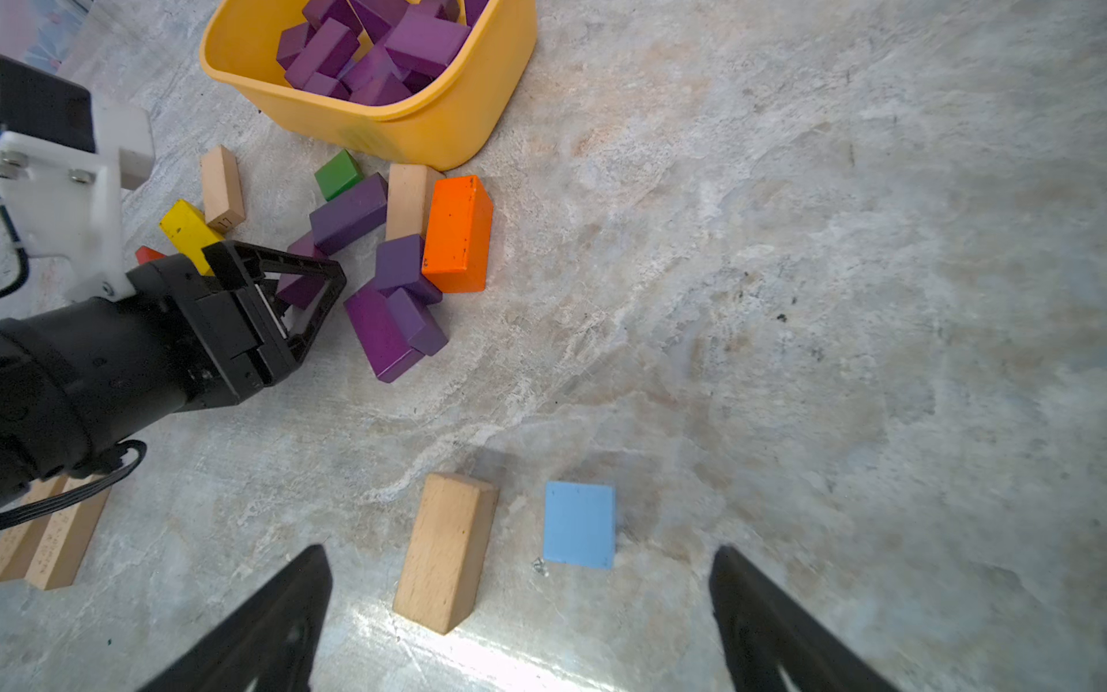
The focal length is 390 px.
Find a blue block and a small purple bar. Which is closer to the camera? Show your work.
Blue block: pixel (578, 541), depth ≈ 18.6 cm
Small purple bar: pixel (421, 330), depth ≈ 24.0 cm
Comparison: 18.6 < 24.0
Closer: blue block
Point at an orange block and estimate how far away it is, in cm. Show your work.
Location: (459, 229)
Opposite edges: (427, 231), (489, 237)
Span in the image = √((489 − 427)² + (237 − 231)²) = 62 px
Real span ≈ 4.0 cm
Distance = focal length × real span ÷ span in the image = 390 × 4.0 ÷ 62 = 25.2 cm
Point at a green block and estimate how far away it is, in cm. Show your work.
Location: (340, 174)
Opposite edges: (319, 186), (356, 162)
Span in the image = √((356 − 319)² + (186 − 162)²) = 44 px
Real span ≈ 3.7 cm
Distance = focal length × real span ÷ span in the image = 390 × 3.7 ÷ 44 = 32.8 cm
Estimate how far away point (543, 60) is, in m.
0.309
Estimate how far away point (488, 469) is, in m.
0.236
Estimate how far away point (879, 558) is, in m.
0.179
